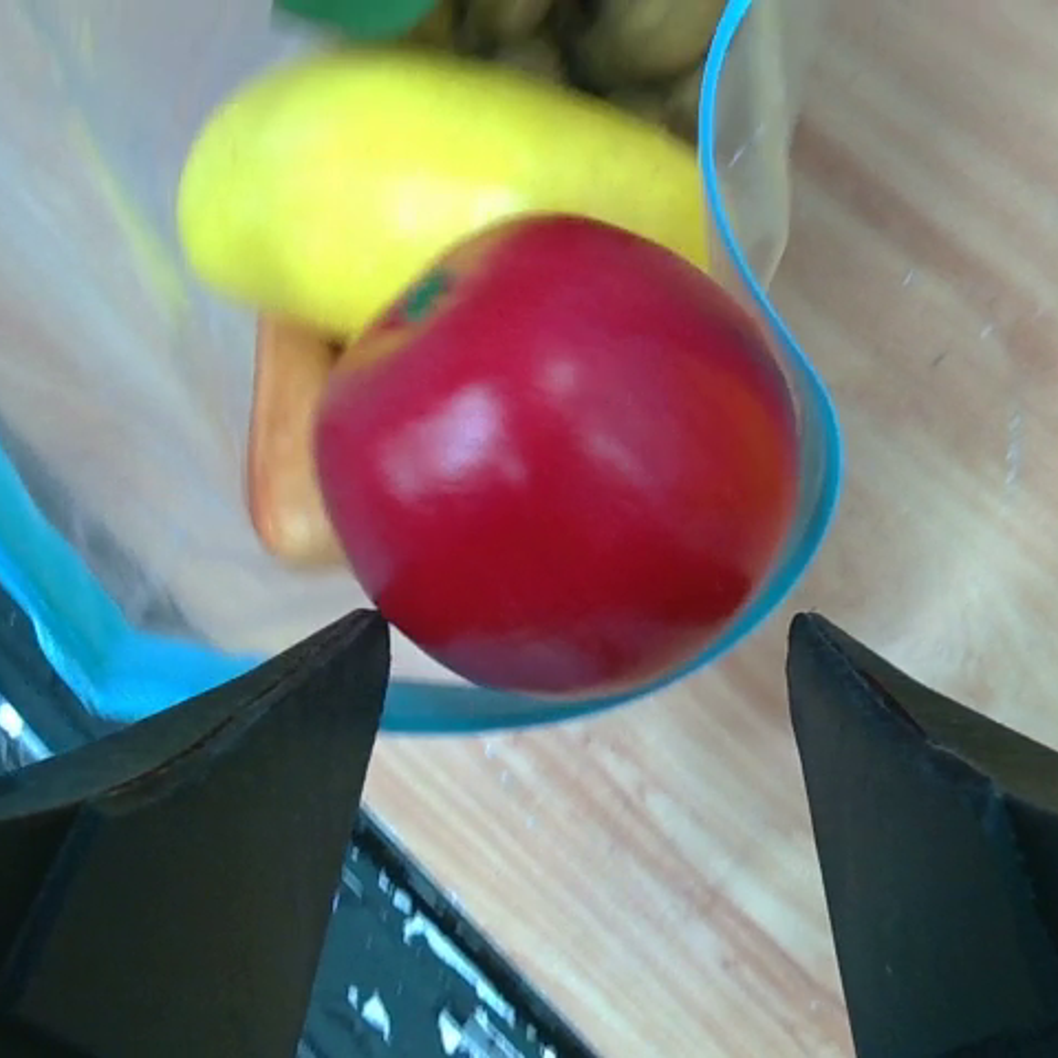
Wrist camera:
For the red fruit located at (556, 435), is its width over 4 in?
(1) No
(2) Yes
(1) No
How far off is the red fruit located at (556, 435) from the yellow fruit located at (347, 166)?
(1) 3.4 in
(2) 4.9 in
(1) 3.4 in
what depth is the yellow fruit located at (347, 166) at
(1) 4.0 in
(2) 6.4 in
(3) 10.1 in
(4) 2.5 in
(2) 6.4 in
